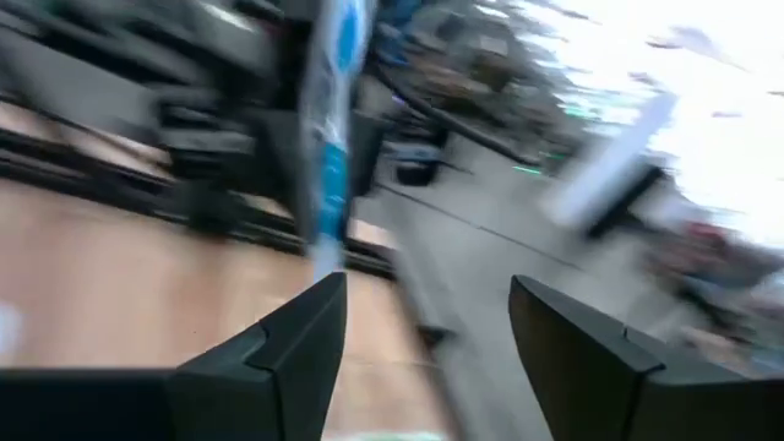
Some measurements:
To face the held blue toothbrush @ [331, 135] head-on, the hand should translate 4 centimetres to the left and 2 centimetres up.
Ignoring sideways offset, the held blue toothbrush @ [331, 135] is ahead of the fingertips along the gripper's pointing direction by 12 centimetres.
